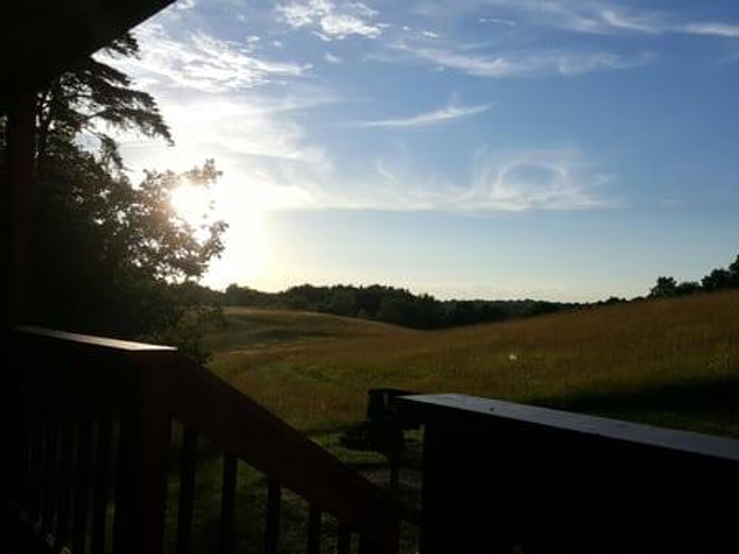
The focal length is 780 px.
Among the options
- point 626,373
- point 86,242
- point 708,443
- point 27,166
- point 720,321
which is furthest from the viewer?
point 720,321

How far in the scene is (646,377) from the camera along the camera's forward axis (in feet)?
64.5

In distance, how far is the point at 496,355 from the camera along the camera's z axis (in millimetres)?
25767

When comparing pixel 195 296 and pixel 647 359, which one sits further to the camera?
pixel 647 359

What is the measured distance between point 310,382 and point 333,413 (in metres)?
7.93

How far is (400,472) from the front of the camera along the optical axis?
32.3ft

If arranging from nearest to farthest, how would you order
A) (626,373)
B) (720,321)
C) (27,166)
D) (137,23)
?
(137,23)
(27,166)
(626,373)
(720,321)

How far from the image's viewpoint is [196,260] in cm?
1731

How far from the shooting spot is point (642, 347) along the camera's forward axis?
78.0 ft

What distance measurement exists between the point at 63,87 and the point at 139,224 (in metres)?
3.65

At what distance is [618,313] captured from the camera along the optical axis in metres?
31.4

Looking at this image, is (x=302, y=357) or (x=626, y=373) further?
(x=302, y=357)

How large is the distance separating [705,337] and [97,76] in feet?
60.9

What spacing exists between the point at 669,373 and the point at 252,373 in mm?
14877

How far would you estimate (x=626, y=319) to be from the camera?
1152 inches

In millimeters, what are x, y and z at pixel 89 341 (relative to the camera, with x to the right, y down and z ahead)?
(-891, 204, 2473)

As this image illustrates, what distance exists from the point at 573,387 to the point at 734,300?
1321cm

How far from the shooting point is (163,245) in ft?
55.3

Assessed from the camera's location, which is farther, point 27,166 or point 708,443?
point 27,166

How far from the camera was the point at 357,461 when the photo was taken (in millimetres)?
10889

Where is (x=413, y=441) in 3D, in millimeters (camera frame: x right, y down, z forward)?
(685, 2549, 12124)

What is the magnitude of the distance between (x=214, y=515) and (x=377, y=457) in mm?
3250

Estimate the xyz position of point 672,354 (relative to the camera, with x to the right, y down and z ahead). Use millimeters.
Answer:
(8459, 2164, 22016)
